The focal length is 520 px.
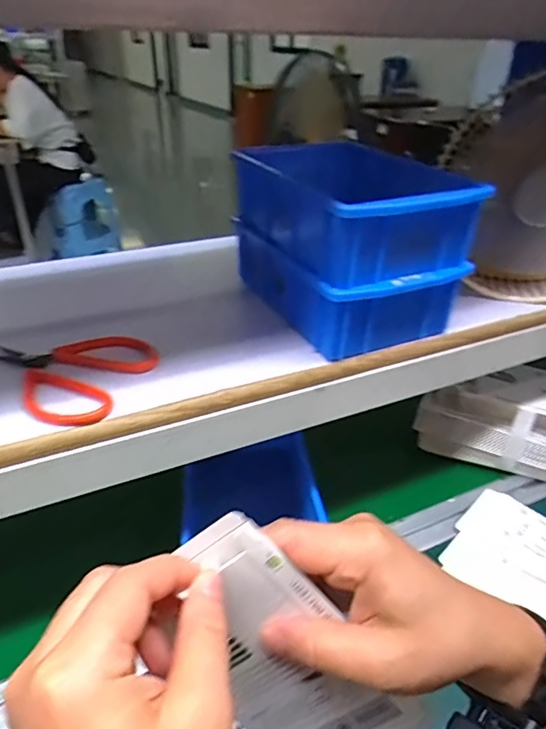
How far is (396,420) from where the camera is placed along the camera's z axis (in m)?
0.642

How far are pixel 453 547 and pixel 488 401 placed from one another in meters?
0.176

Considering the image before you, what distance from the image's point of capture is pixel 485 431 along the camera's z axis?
0.601m

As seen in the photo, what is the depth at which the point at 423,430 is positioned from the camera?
2.080 ft

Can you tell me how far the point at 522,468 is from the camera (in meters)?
0.605

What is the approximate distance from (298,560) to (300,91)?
1034 mm

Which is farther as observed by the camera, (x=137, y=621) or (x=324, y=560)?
(x=324, y=560)

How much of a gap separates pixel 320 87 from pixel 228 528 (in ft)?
3.316

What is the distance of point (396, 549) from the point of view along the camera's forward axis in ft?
0.791

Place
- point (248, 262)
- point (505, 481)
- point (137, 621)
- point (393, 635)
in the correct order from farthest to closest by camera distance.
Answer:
point (505, 481) → point (248, 262) → point (393, 635) → point (137, 621)

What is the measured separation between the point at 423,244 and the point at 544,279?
8.95 inches

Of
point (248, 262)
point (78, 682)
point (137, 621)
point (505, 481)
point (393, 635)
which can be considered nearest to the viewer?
point (78, 682)

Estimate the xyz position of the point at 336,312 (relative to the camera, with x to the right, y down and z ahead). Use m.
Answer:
(0.047, -0.038, 0.375)

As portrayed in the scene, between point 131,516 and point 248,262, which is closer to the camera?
point 248,262

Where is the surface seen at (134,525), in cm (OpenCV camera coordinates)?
(-24.5, 28.4, 90.9)

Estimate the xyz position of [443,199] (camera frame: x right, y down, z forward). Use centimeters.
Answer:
(11.7, -11.3, 35.2)

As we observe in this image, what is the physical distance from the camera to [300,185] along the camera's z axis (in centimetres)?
37.3

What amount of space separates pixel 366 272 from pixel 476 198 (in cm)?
9.4

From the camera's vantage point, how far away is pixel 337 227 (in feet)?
1.123

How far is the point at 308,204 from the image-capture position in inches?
14.61

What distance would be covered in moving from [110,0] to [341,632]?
1.798 m

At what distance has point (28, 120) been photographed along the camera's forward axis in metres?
2.287
